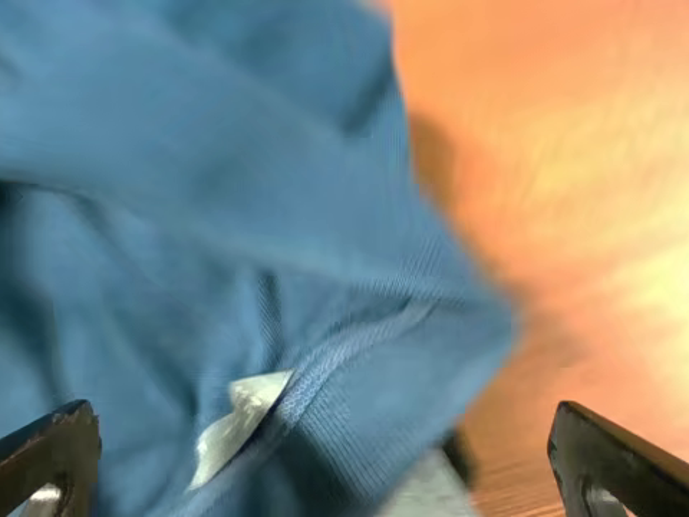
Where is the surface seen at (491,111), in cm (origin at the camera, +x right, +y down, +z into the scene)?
(9.1, -9.1, 29.1)

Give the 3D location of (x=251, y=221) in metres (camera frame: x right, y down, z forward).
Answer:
(-0.027, -0.011, 0.135)

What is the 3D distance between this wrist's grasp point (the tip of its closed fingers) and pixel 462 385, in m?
0.051

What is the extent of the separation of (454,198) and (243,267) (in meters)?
0.170

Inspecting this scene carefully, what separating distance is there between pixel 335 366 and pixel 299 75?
0.286 ft

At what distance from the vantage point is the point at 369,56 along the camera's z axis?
0.143 m

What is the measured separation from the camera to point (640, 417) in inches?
9.57

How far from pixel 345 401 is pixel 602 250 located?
20.0 cm

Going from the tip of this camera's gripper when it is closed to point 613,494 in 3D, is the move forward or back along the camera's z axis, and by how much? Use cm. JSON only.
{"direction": "back", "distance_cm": 1.7}

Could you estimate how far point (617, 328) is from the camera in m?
0.255

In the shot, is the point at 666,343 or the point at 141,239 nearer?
the point at 141,239

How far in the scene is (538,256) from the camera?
26.7 centimetres

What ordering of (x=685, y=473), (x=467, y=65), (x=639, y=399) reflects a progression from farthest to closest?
(x=467, y=65) > (x=639, y=399) > (x=685, y=473)

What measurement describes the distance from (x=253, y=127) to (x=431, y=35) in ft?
0.725

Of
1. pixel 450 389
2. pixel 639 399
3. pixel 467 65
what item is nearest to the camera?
pixel 450 389

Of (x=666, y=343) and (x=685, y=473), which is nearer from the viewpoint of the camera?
(x=685, y=473)

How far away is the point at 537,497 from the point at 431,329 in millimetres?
160

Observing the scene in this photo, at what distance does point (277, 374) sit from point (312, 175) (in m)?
0.061

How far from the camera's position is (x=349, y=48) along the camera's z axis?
0.463ft

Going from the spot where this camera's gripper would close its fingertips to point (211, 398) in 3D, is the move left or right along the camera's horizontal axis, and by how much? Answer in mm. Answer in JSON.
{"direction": "left", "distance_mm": 38}

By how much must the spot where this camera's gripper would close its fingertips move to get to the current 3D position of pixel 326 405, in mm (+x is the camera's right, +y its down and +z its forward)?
(-1, 9, 40)

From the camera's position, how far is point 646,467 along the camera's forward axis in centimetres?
6.9

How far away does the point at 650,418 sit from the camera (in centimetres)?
24.3

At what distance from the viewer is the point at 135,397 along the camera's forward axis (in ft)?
0.472

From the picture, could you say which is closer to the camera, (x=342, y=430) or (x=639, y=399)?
(x=342, y=430)

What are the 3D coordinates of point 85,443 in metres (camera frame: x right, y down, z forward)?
(-0.051, 0.036, 0.088)

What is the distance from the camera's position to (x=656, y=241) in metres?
0.265
